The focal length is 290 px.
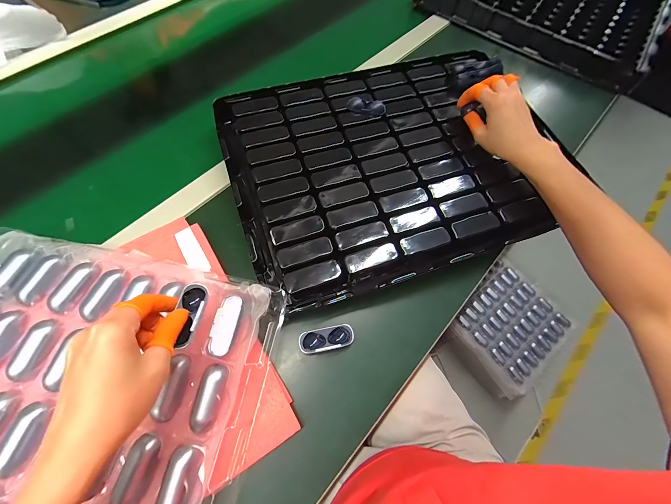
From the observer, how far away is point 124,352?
0.652 feet

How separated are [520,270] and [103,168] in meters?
1.193

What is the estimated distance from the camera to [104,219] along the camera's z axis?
411mm

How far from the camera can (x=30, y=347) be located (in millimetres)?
288

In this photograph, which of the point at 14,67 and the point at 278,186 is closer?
the point at 278,186

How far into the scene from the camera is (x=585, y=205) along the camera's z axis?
335 millimetres

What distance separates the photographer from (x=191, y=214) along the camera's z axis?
15.38 inches

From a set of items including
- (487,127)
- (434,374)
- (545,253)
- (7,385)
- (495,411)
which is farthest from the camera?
(495,411)

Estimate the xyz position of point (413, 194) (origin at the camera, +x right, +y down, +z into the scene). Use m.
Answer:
(0.101, -0.076, 0.377)

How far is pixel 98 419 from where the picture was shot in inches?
7.09

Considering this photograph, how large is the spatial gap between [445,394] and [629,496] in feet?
0.987

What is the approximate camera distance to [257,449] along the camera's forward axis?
10.79 inches

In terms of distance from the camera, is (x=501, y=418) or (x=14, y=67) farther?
(x=501, y=418)

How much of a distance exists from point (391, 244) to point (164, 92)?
1218 mm

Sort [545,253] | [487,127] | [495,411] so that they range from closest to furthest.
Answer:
[487,127], [545,253], [495,411]

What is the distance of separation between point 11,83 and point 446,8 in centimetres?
83.4

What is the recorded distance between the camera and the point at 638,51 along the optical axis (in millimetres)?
544

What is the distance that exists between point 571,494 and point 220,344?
0.311 m

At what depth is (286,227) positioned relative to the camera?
348 mm

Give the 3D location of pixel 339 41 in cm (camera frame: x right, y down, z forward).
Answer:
(0.9, -50.2, 68.8)

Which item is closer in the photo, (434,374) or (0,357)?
(0,357)

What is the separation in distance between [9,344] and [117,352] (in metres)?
0.203

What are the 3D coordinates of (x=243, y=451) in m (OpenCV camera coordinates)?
(-0.087, 0.186, 0.270)
